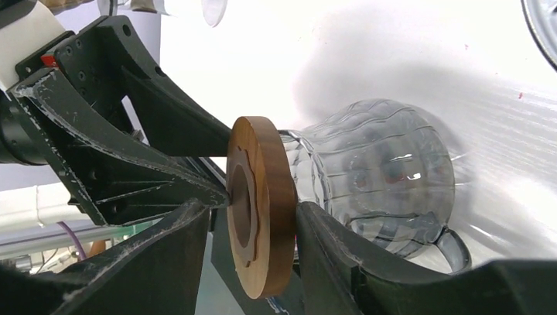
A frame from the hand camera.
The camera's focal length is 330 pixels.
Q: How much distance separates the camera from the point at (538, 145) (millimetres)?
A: Approximately 171 millimetres.
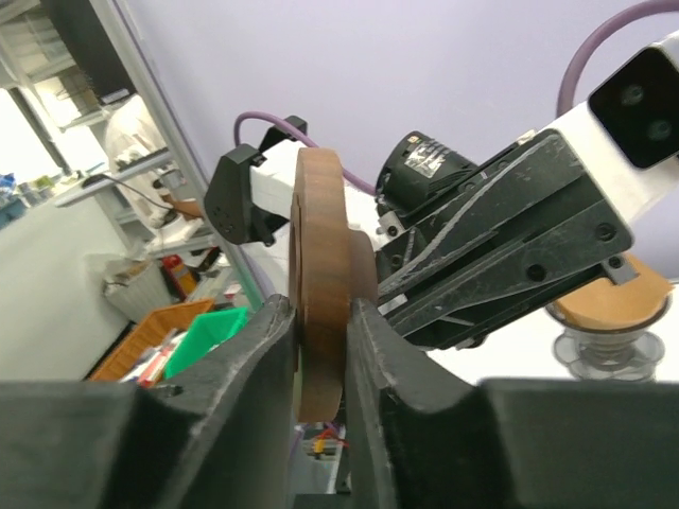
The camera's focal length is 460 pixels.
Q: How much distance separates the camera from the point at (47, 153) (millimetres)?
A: Approximately 2808 millimetres.
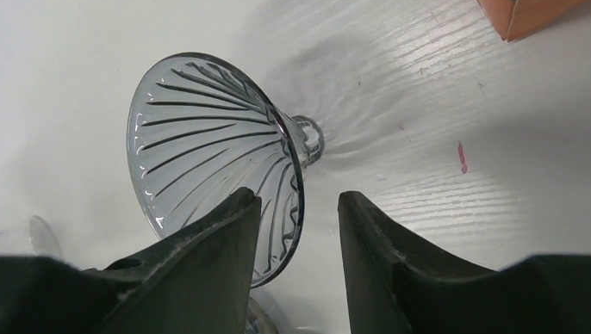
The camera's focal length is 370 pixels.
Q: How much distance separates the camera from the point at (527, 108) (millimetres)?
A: Approximately 162 millimetres.
